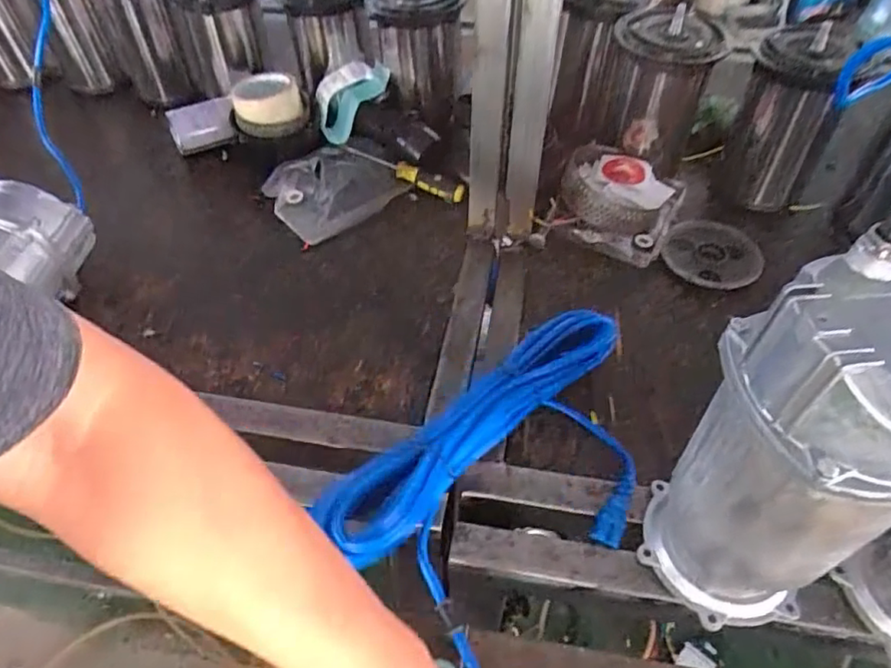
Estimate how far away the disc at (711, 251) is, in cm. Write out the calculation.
Endpoints: (665, 238), (763, 269)
Physical span ≈ 13.0 cm
Span in the image = √((763 - 665)² + (269 - 238)²) = 103 px
Focal length ≈ 590 px
Distance from the camera = focal length · physical span / span in the image = 590 · 13.0 / 103 = 74.5 cm
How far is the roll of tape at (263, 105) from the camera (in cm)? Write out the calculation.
Endpoints: (232, 113), (308, 113)
Physical span ≈ 10.6 cm
Span in the image = 308 - 232 = 76 px
Distance from the camera = focal length · physical span / span in the image = 590 · 10.6 / 76 = 82.3 cm
